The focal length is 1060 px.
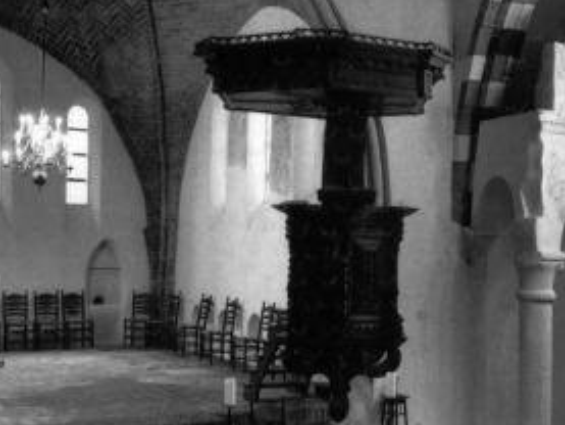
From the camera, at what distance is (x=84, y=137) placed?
18.0 m

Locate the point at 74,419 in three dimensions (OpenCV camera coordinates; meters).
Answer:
(-1.97, 1.97, 10.36)

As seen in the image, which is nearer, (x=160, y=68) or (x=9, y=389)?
(x=9, y=389)

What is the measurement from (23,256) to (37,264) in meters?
0.26

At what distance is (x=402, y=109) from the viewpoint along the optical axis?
704cm

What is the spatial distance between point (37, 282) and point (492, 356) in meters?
8.49

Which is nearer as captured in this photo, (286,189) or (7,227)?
(286,189)

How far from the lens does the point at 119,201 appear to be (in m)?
18.1

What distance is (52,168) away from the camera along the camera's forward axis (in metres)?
13.9

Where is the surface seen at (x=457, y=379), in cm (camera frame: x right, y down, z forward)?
(185, 175, 1109)

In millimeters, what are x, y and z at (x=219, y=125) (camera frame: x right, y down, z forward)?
(-966, -1340, 16388)

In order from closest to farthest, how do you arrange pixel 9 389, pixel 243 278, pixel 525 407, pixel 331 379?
pixel 331 379 → pixel 525 407 → pixel 9 389 → pixel 243 278

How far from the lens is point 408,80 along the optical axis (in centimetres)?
620

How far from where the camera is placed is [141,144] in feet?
58.6

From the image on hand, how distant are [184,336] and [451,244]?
244 inches

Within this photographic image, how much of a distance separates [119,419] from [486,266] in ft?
13.6

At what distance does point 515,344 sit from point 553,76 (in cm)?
340

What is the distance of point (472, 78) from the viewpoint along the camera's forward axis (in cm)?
1081

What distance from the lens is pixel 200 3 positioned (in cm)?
1484

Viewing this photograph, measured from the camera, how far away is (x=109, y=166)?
709 inches

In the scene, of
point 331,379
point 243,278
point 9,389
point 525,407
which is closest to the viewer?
point 331,379

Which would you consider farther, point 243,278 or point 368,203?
point 243,278

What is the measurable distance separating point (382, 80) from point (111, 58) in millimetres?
11577
